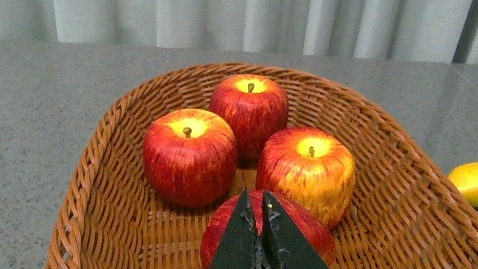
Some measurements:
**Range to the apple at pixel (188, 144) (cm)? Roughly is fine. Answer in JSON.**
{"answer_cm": 27}

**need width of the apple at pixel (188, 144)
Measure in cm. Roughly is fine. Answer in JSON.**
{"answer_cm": 7}

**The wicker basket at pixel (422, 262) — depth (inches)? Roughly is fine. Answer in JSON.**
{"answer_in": 9}

